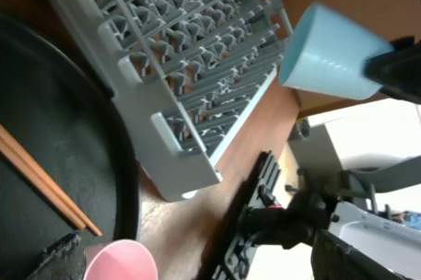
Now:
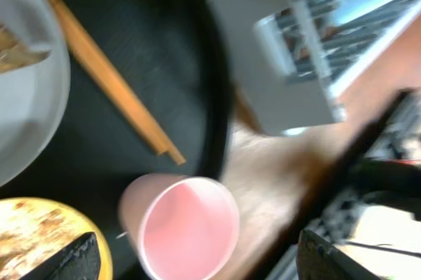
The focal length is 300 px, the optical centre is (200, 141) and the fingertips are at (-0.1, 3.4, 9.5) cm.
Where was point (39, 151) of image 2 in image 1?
out of view
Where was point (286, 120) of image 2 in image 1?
[181, 185]
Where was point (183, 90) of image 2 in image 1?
[95, 172]
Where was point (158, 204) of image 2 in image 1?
[88, 276]
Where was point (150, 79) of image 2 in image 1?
[66, 166]
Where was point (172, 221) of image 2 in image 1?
out of view
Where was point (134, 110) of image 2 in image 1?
[54, 194]
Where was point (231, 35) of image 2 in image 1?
[131, 125]
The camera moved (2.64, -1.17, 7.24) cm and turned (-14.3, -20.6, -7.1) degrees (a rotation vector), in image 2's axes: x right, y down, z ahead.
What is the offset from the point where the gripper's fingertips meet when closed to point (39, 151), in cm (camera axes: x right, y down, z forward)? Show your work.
In image 1: out of view, so can't triangulate
Depth by eye ≈ 21.7 cm
Right of the camera ≈ -11.8 cm
Down from the camera ≈ 0.7 cm
From the fingertips = (right, down, depth) − fingertips = (-11.8, 0.7, 21.7) − (-0.1, 3.4, 9.5) = (-11.7, -2.7, 12.2) cm
Between the fingers? no
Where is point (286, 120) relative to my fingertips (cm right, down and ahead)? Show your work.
In image 1: (181, 185)
Lens distortion: small
Corrected for the turn = (181, 185) rotated by (14.3, 20.6, 7.1) degrees = (291, 114)
Shift in y = 114 − 120 = -6 px, too small to triangulate
Depth by eye ≈ 30.9 cm
Right of the camera = (x − centre x) × depth ÷ focal length = (286 − 200) × 30.9 ÷ 300 = 8.9 cm
Down from the camera = (y − centre y) × depth ÷ focal length = (120 − 141) × 30.9 ÷ 300 = -2.2 cm
From the fingertips = (right, down, depth) − fingertips = (8.9, -2.2, 30.9) − (-0.1, 3.4, 9.5) = (9.0, -5.6, 21.4) cm
Between the fingers? no
